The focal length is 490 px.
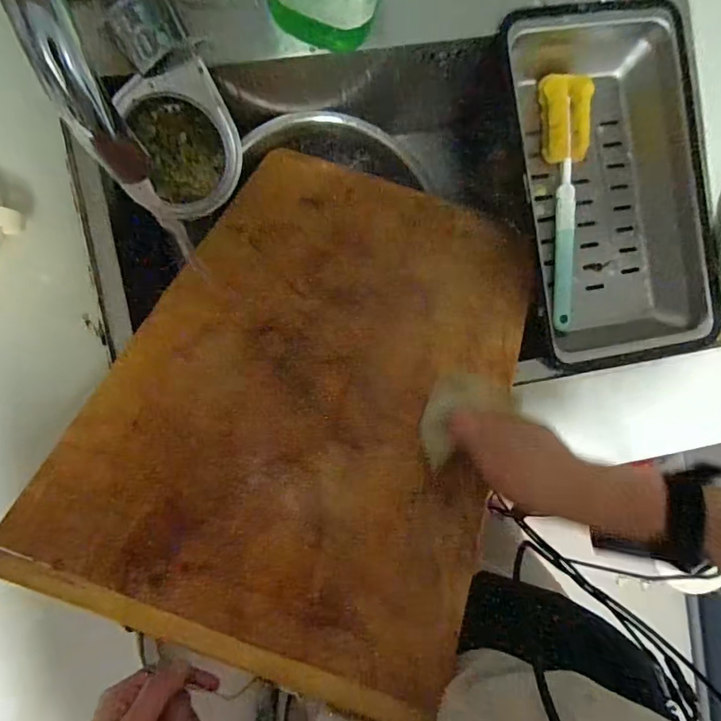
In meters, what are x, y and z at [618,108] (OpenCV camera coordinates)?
(0.316, -0.307, 0.616)

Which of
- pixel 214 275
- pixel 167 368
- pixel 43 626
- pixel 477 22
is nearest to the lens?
pixel 167 368

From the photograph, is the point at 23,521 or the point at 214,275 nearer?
the point at 23,521

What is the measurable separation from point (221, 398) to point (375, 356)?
157 millimetres

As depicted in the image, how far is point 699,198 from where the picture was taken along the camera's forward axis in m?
0.568

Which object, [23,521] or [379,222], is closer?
[23,521]

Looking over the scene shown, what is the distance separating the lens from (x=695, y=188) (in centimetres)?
56.8

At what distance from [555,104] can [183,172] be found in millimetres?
428

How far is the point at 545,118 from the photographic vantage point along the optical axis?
1.920 feet

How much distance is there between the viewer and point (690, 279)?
58.8 cm

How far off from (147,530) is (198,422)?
3.85 inches

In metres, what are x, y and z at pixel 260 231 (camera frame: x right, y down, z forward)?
(-0.114, -0.146, 0.573)

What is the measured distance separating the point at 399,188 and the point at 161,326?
33.0cm

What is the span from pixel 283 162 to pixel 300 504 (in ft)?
1.424

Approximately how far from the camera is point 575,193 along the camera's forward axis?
0.587m

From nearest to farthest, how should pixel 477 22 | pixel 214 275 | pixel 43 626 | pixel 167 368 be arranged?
pixel 167 368 → pixel 214 275 → pixel 477 22 → pixel 43 626

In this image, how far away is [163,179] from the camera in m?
0.553

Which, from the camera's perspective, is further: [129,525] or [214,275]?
[214,275]

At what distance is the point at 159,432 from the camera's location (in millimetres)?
432

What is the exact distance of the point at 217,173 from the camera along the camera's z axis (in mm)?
568

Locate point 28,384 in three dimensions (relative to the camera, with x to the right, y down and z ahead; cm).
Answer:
(-46.3, 3.5, 69.4)

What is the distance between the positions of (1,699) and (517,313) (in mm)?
966

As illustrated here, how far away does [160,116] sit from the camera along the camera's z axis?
53.8 cm
